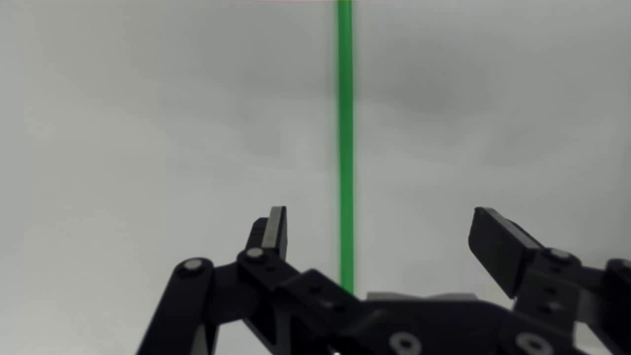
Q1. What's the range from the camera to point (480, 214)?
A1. About 15.3 cm

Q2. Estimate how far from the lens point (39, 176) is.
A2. About 18.9 cm

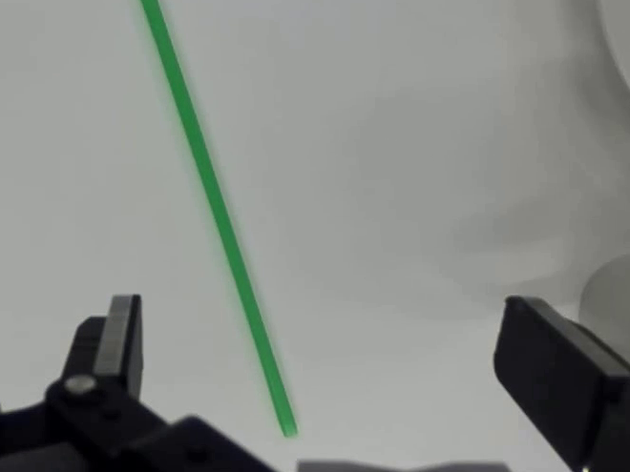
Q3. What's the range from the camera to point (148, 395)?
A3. About 35.0 cm

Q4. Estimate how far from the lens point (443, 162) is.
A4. About 35.4 cm

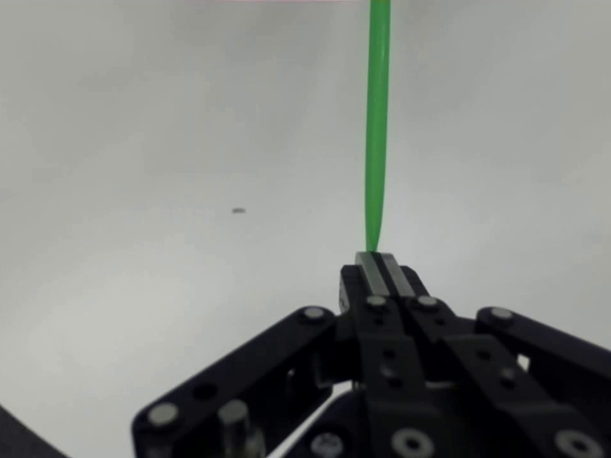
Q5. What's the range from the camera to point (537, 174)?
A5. About 24.3 cm

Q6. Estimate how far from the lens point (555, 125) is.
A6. About 22.8 cm

